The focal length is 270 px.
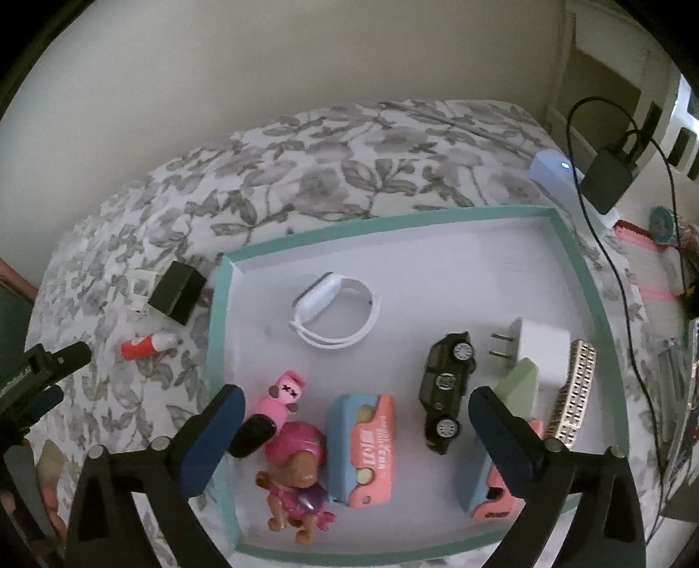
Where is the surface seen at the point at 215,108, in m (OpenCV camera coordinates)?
(-0.243, -0.349, 0.325)

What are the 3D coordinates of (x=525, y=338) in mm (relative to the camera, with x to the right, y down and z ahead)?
(107, 19, 144)

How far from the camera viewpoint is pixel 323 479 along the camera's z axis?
13.3 centimetres

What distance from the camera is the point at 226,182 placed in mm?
291

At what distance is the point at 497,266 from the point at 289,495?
0.222 m

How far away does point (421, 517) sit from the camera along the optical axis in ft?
0.440

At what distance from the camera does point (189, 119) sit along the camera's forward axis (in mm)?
329

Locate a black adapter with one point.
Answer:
(609,179)

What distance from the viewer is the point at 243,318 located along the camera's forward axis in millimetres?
209

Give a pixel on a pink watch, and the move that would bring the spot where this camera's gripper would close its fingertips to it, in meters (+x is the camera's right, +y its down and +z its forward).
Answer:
[275,404], offset (-0.044, 0.016, 0.005)

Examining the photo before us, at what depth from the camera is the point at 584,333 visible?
6.33 inches

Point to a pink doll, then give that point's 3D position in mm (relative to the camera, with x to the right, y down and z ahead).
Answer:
[295,476], at (-32, 92, 124)

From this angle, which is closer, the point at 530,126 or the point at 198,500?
the point at 198,500

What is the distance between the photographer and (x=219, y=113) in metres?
0.336

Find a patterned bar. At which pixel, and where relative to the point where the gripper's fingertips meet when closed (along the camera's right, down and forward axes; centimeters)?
[574,389], offset (15.3, 2.0, 0.5)

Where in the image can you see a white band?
(334, 313)

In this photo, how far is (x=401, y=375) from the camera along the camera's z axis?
6.86 inches

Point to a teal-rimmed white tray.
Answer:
(587, 280)

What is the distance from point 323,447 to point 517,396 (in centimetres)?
11.4

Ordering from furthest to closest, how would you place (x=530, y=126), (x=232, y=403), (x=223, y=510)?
(x=530, y=126)
(x=223, y=510)
(x=232, y=403)

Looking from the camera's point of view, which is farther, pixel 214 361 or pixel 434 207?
pixel 434 207

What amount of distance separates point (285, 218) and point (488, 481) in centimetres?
26.8

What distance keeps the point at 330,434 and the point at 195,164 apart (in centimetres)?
43.4
